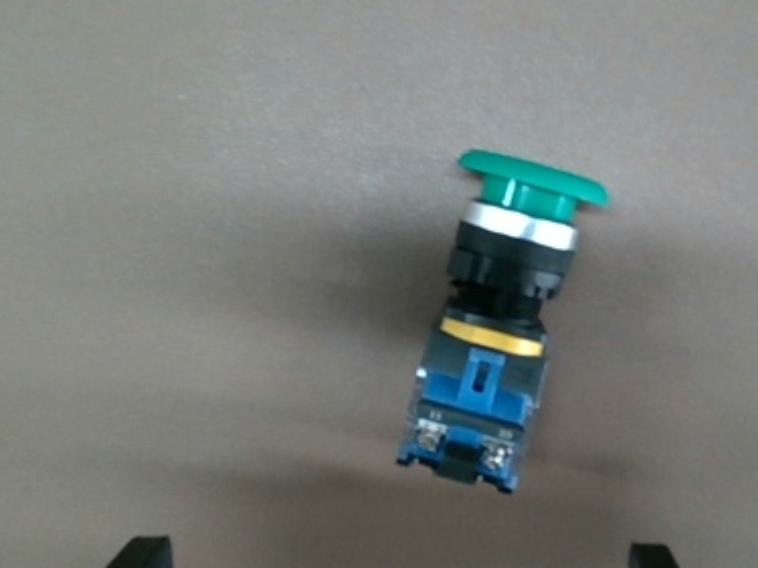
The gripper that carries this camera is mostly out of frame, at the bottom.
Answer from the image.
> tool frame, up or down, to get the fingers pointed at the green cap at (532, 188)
up
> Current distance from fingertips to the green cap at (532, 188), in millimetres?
87 mm
